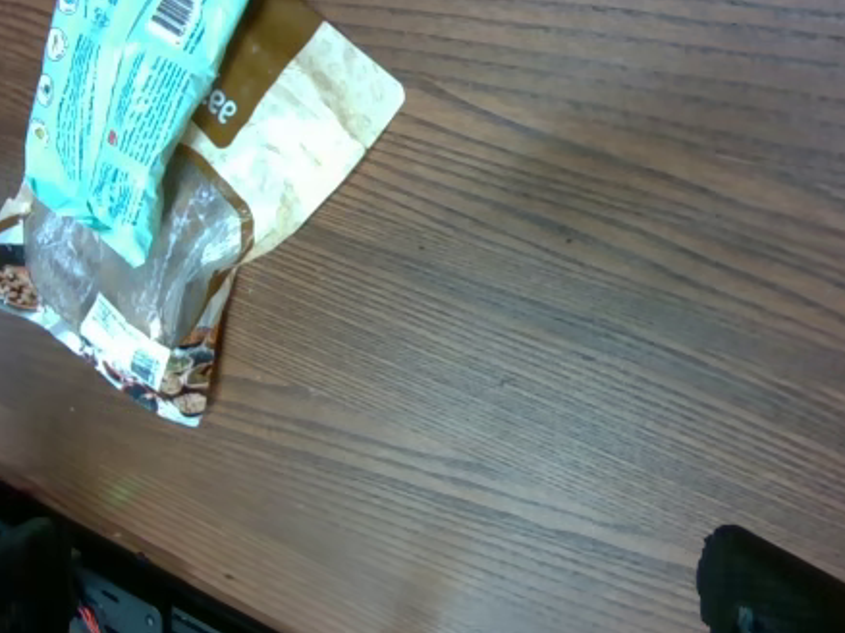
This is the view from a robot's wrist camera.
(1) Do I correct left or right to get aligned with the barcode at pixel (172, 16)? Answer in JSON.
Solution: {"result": "left"}
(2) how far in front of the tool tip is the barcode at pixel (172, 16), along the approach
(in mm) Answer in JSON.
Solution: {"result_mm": 186}
